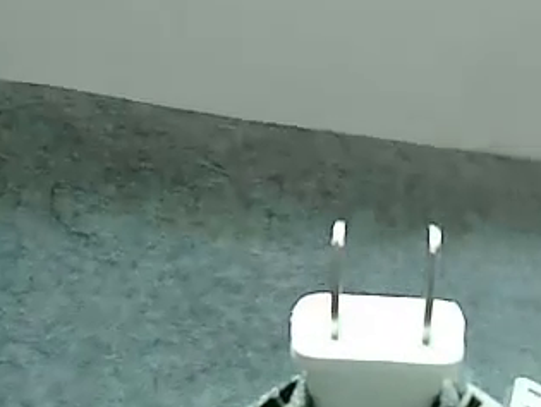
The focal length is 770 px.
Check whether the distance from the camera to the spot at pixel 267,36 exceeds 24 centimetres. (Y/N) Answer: Y.
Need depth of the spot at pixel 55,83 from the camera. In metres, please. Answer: 0.433 metres.
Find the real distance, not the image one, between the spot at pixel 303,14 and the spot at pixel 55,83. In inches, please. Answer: 5.5 inches.
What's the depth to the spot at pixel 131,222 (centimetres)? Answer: 38.4 centimetres.
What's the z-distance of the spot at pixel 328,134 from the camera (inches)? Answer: 20.5 inches.
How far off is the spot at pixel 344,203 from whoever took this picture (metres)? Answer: 0.457 metres.
